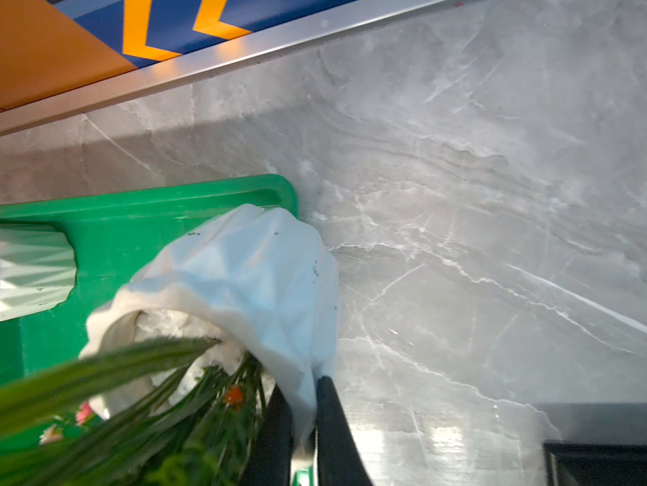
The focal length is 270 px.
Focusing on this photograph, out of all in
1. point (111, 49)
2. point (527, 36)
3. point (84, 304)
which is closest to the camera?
point (527, 36)

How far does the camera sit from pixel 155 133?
0.885ft

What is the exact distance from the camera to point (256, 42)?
0.27m

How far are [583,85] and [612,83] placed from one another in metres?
0.02

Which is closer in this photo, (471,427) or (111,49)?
(471,427)

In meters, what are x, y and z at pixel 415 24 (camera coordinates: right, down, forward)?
(0.076, -0.172, 0.232)

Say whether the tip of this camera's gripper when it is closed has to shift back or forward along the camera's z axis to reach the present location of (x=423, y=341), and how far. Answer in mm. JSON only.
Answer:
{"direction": "forward", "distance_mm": 146}

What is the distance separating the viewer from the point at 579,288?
22.5cm

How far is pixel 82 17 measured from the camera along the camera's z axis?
22.4cm

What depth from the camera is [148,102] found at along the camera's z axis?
0.885 ft

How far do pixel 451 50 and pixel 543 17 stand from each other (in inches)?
2.68

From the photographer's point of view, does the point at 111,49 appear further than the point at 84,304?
No

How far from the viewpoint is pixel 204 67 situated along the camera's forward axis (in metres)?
0.28

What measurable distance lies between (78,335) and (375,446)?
0.34m

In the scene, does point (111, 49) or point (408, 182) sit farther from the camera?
point (111, 49)

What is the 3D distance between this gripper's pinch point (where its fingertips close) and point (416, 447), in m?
0.21

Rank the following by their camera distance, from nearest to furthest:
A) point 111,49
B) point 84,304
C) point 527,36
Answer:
1. point 527,36
2. point 111,49
3. point 84,304

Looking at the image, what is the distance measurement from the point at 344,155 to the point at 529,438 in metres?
0.26

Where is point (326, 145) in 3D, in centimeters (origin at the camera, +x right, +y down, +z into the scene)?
(0.2, -8.2, 24.6)

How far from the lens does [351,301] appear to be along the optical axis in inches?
9.80

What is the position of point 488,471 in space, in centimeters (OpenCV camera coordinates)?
(13.6, 17.7, 24.0)

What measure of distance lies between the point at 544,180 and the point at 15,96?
570 millimetres

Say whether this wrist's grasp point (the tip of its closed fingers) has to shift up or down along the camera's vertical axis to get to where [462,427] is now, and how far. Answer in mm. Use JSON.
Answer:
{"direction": "down", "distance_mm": 96}

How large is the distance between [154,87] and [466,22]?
0.30m

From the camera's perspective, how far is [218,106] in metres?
0.26

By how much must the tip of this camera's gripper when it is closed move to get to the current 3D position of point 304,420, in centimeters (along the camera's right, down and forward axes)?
(0.0, 0.1, -1.4)

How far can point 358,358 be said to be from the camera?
0.822 ft
